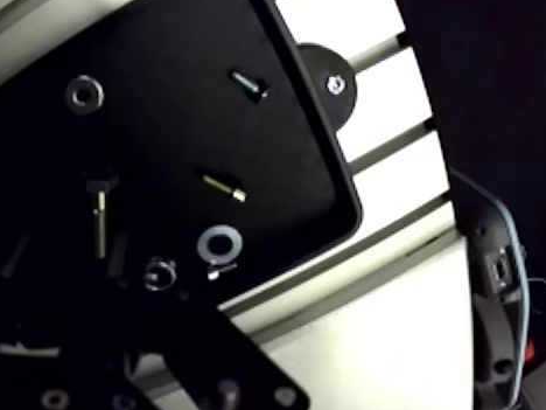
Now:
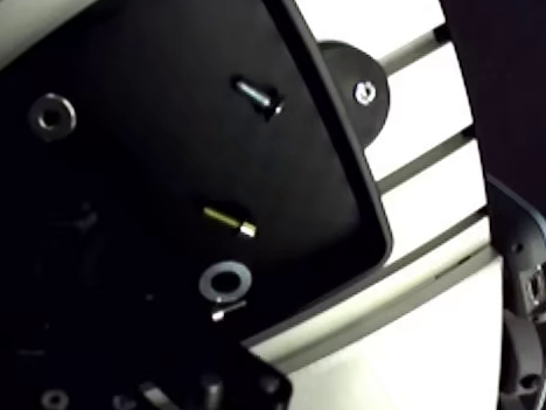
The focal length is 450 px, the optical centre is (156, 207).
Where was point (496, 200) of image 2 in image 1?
[459, 190]
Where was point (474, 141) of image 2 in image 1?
[434, 132]
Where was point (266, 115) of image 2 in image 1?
[255, 99]
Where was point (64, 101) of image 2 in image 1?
[94, 81]
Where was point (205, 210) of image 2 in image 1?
[204, 178]
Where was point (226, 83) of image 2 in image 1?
[224, 74]
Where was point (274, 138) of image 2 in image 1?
[262, 120]
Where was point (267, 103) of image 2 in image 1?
[256, 89]
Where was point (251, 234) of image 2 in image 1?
[241, 199]
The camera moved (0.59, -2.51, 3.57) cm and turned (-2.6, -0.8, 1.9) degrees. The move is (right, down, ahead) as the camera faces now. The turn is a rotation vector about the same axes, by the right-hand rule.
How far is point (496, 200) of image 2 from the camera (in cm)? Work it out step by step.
Match in image 1: (459, 190)
Lens distortion: too large to triangulate
Depth ≈ 18.7 cm
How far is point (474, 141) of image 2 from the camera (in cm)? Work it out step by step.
Match in image 1: (434, 132)
Lens distortion: too large to triangulate
Depth ≈ 16.7 cm
